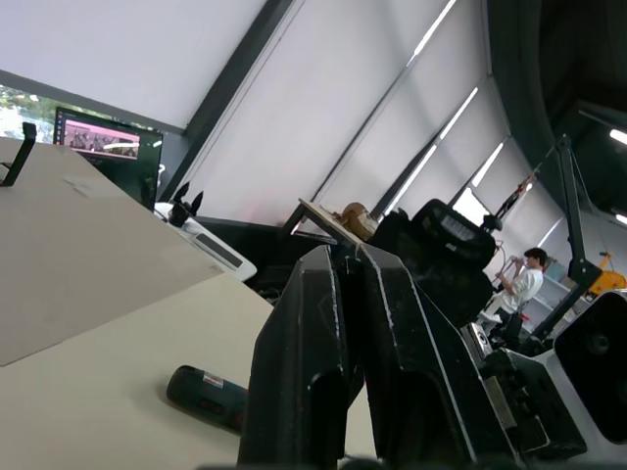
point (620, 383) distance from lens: 13.8 centimetres
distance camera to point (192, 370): 36.3 centimetres
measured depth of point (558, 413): 15.5 centimetres
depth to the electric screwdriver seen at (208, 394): 35.1 centimetres
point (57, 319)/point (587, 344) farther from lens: point (57, 319)
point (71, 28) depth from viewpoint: 79.4 centimetres
